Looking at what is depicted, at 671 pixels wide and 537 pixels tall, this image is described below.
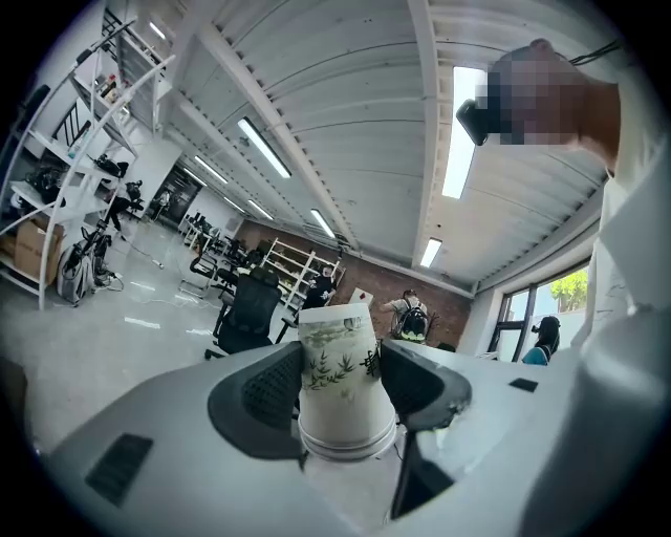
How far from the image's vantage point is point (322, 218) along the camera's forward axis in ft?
12.36

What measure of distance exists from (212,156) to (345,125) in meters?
4.57

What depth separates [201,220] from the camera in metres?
4.67

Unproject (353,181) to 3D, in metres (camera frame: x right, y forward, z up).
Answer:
(0.286, 2.533, 1.457)

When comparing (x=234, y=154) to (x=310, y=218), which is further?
(x=310, y=218)

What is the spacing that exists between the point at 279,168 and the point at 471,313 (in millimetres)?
5734

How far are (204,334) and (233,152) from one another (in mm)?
3748

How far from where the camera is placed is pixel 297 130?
1.88 m

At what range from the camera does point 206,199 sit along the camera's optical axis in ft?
15.64

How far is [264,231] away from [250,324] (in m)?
5.61

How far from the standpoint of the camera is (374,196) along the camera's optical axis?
2648mm

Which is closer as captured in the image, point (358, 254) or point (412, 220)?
point (412, 220)

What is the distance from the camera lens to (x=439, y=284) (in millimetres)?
4093

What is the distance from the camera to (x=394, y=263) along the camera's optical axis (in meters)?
4.64

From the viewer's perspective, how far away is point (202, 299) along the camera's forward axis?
86.58 inches

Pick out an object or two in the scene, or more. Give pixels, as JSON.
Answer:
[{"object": "cup", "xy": [341, 381]}]

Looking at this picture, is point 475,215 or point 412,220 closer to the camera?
point 475,215

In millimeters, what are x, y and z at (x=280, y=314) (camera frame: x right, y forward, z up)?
(-1529, 4040, -1289)
